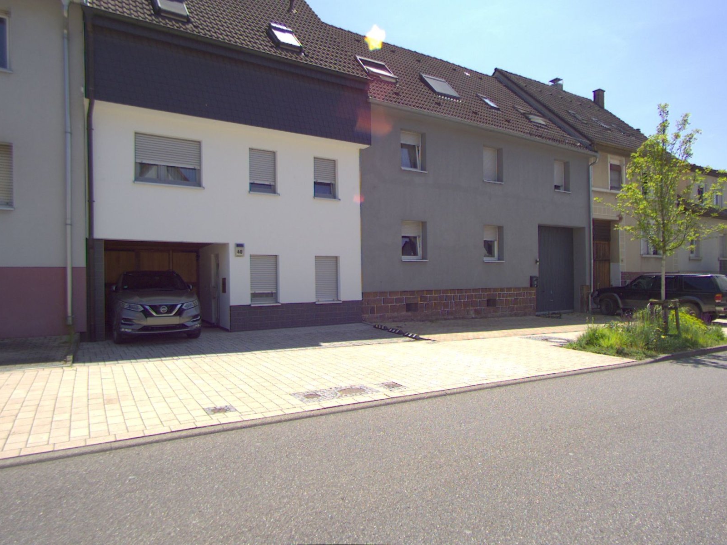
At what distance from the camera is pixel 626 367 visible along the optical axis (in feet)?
26.3

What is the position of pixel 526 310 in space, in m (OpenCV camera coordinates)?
(6.42, 1.44, 18.02)

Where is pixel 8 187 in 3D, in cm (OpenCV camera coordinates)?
(-729, -167, 888)

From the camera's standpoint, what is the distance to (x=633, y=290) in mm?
18604

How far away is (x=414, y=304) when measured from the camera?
15.0 m

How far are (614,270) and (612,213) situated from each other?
102 inches

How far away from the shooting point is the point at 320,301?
508 inches

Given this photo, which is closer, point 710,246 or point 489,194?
point 489,194

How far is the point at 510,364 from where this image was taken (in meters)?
7.67

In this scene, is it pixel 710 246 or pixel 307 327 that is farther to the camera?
pixel 710 246

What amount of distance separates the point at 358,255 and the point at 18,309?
849 centimetres

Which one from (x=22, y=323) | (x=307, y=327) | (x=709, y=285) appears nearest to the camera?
(x=22, y=323)

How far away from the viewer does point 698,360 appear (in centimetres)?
895

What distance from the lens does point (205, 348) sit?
877 cm

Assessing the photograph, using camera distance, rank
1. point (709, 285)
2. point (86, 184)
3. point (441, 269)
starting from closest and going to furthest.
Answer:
point (86, 184) < point (441, 269) < point (709, 285)

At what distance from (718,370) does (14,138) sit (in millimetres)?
13961

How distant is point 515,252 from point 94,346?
47.3ft

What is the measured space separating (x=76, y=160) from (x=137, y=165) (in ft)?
4.59

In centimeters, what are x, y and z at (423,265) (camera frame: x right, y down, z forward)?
(199, -22, 1503)

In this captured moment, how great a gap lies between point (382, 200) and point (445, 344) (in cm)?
569

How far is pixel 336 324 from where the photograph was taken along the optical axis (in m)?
12.5

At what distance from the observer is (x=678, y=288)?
17.3 meters

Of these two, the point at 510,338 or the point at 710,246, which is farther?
the point at 710,246
